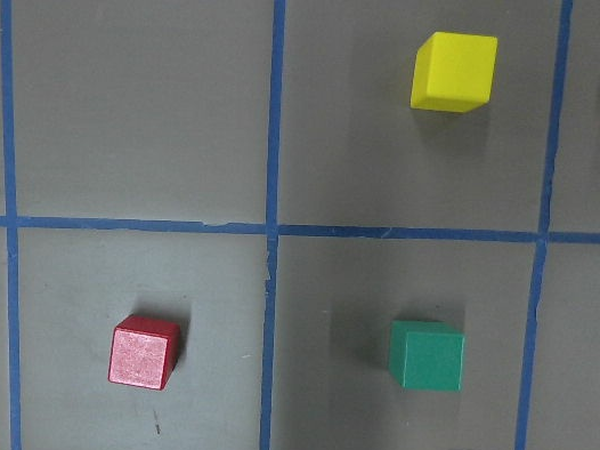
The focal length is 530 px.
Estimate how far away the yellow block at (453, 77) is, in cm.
40.6
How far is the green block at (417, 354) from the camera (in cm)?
44.0
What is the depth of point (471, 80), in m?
0.41
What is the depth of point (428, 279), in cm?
48.0
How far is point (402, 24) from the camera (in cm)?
45.3
